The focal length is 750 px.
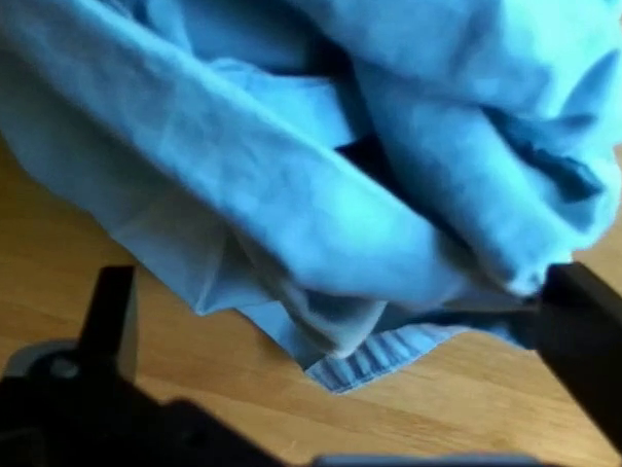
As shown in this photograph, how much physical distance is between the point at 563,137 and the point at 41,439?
4.20 inches

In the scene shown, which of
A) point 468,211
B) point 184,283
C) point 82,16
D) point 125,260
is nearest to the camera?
point 82,16

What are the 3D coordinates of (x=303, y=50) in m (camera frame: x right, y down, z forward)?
(-0.002, -0.037, 0.153)

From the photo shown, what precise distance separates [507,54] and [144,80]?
0.064 metres

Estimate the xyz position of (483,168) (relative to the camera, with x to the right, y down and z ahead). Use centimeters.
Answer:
(3.2, -1.3, 14.9)

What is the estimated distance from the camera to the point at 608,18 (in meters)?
0.138

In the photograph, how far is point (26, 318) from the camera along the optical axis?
336 mm

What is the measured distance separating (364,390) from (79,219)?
0.145 metres

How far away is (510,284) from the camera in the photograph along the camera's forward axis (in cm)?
15.8

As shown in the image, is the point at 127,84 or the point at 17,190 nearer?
the point at 127,84

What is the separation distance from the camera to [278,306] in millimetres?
300

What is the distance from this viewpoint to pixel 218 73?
14.2 cm

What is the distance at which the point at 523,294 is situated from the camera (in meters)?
0.167

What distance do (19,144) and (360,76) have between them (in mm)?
121

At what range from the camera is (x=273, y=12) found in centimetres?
14.9

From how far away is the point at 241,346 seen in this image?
330 mm

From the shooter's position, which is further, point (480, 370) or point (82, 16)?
point (480, 370)

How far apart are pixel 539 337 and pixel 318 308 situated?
0.161ft

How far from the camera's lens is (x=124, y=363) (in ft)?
0.446

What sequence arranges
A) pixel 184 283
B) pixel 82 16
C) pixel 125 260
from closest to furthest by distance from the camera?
pixel 82 16 → pixel 184 283 → pixel 125 260

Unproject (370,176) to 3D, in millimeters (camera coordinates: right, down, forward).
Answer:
(12, -12, 164)
